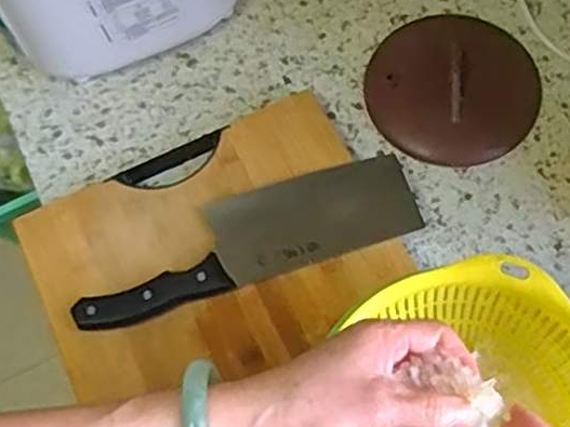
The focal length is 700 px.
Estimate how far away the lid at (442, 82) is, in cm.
67.1
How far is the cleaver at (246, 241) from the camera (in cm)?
60.1
